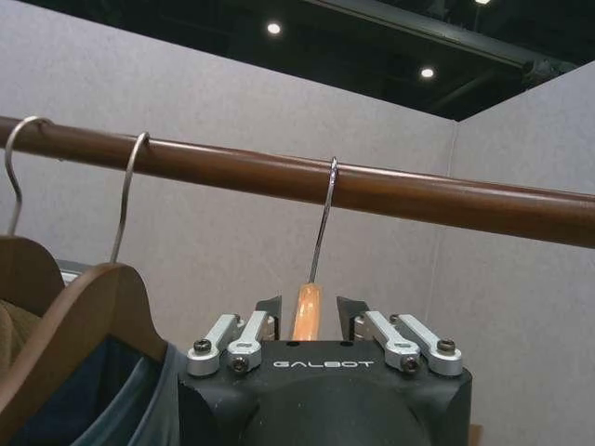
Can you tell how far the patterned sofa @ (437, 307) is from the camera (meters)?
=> Not in view.
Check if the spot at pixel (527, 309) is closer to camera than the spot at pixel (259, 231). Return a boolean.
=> True
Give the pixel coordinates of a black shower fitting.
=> Black shower fitting not found.
